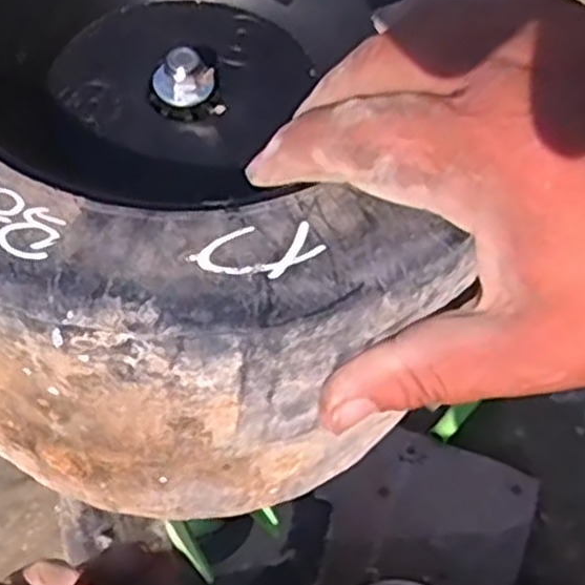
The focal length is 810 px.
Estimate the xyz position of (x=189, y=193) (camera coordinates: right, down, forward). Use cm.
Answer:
(-3.7, -3.5, 28.9)

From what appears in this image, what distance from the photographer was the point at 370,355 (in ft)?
0.750

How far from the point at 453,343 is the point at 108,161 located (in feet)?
0.457

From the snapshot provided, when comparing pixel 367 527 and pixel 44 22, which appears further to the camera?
pixel 367 527

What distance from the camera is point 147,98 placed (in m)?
0.296

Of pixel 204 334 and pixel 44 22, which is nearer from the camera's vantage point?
pixel 204 334

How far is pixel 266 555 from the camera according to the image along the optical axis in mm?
691

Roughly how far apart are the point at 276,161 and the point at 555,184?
0.075 m

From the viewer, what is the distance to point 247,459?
0.929ft

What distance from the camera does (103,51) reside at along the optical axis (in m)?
0.308

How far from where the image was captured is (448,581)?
854 millimetres

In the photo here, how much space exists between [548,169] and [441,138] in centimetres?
2.7

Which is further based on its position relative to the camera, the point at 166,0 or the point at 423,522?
the point at 423,522

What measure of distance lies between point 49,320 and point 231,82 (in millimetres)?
140

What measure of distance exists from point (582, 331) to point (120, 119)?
0.172 m

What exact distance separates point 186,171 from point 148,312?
9.6cm

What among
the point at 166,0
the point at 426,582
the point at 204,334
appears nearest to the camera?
the point at 204,334

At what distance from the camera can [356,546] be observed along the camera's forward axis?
84.9cm

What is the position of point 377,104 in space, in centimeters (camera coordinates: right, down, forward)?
(2.2, -4.9, 21.6)

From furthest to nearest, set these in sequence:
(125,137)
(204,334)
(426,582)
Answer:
(426,582), (125,137), (204,334)

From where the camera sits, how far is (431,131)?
8.27 inches

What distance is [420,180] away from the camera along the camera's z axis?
0.695 feet

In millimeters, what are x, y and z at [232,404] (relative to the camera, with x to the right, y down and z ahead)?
(-17, 33, 236)
